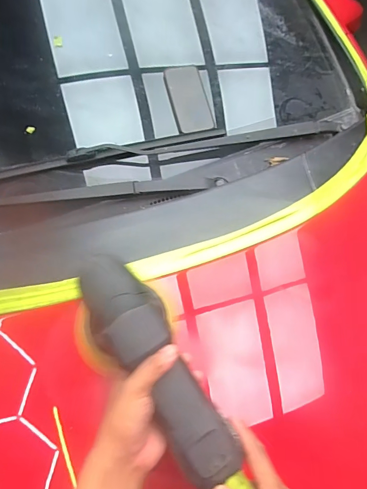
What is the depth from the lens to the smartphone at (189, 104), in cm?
79.3
